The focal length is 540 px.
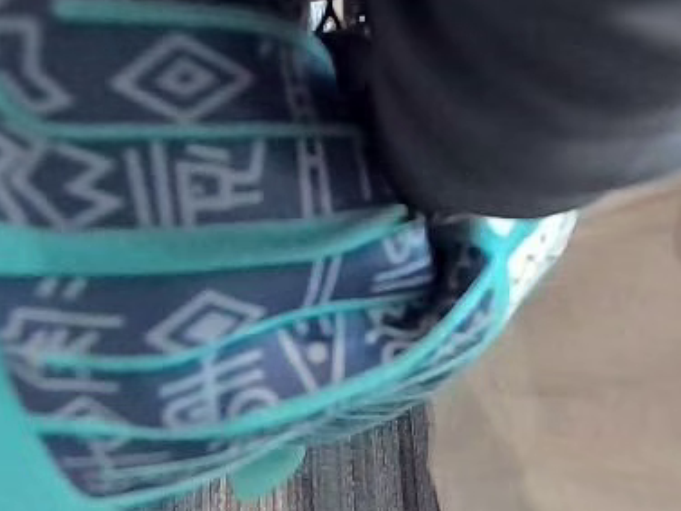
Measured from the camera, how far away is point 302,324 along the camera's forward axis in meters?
0.07

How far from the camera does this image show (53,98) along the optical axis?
60mm

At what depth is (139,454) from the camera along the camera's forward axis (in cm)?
7.6

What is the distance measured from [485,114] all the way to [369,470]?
55.6cm

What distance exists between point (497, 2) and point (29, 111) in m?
0.05

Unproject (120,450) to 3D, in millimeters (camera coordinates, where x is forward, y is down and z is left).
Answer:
(76, 26, 29)

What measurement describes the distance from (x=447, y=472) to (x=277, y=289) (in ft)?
1.82

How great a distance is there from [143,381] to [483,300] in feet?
0.15

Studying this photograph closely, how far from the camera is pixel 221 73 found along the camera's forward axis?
0.06 metres

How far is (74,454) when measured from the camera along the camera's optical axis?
0.248 ft

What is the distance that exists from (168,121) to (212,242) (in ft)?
0.05

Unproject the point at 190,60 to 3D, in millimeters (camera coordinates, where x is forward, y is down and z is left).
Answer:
(62, -23, 17)

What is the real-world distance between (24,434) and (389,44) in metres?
0.07

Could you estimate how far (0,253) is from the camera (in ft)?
0.21

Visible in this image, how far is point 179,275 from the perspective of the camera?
6.6cm

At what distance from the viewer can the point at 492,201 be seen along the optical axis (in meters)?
0.07

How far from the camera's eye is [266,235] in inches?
2.64

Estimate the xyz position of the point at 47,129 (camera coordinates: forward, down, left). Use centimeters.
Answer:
(6.0, -1.4, 3.3)
